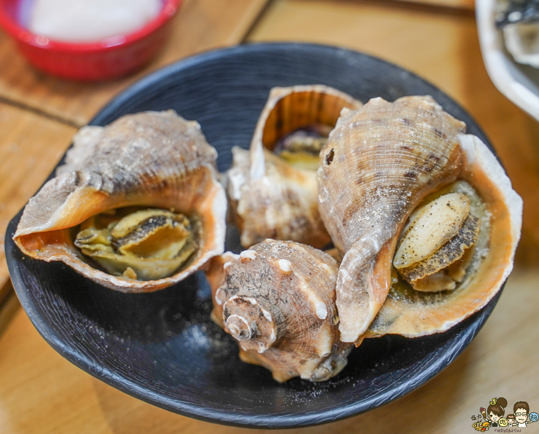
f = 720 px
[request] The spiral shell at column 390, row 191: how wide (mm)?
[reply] 75 mm
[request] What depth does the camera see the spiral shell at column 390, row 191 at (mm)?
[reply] 255 mm
